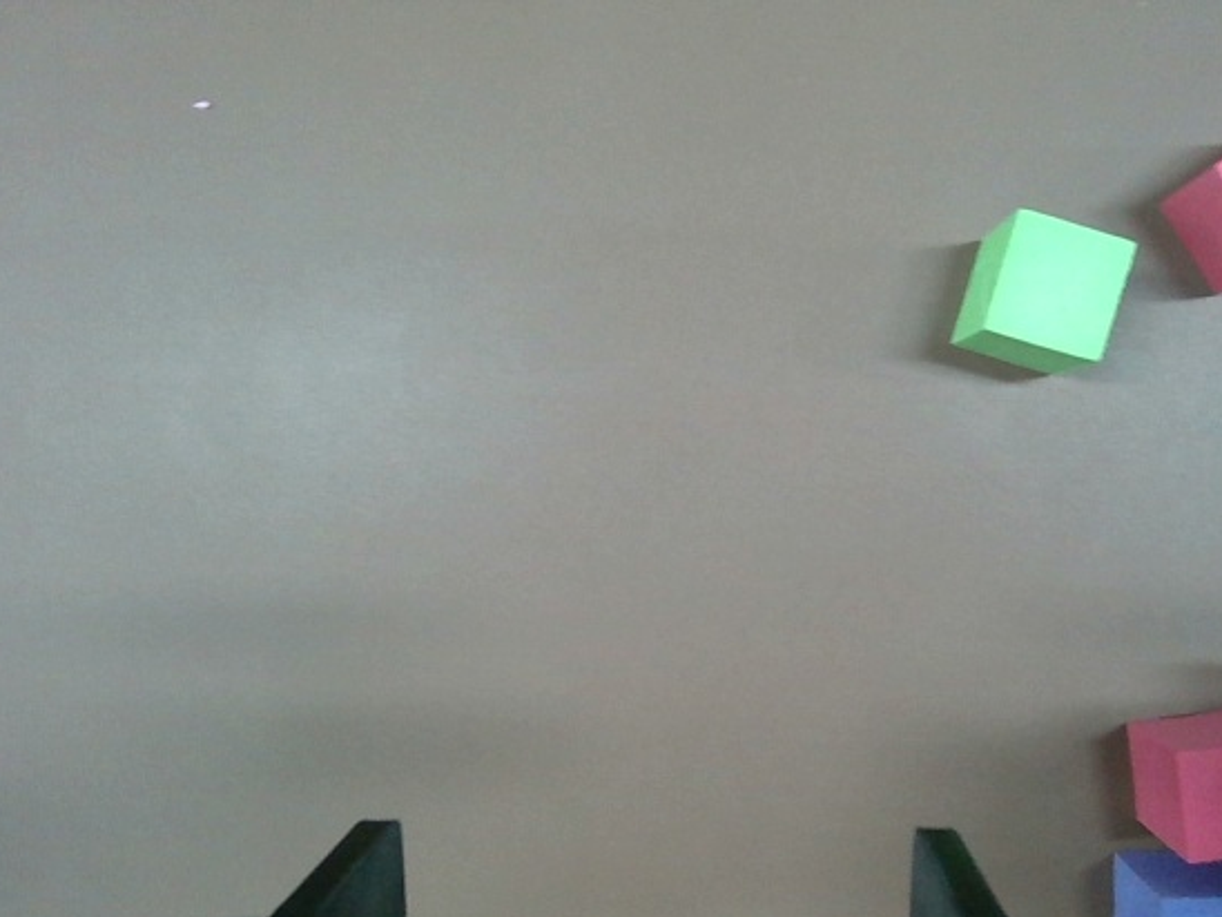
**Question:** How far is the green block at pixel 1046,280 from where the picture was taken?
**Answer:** I'd say 42.2 cm.

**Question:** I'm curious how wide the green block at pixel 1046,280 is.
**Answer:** 7.4 cm wide.

